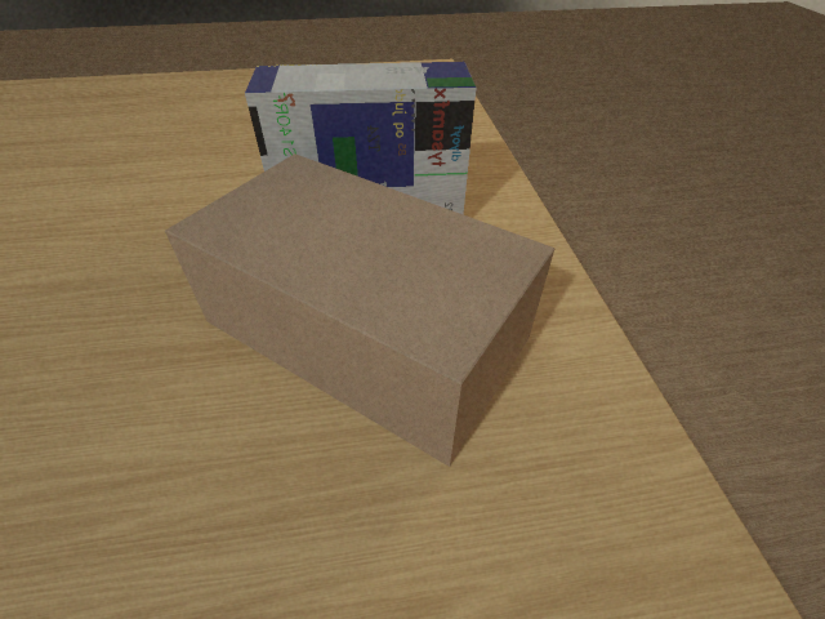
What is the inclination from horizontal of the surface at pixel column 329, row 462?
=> Around 0°.
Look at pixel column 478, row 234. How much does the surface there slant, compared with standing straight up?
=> Around 90°.
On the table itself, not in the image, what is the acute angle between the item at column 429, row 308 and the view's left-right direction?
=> Around 33°.
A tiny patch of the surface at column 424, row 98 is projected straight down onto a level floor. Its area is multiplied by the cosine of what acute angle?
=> Around 90°.
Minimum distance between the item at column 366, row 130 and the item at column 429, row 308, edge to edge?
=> Around 0.8 cm.
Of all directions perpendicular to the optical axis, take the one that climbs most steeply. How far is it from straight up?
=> Around 46°.
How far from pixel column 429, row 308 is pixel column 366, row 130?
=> Around 16.5 cm.
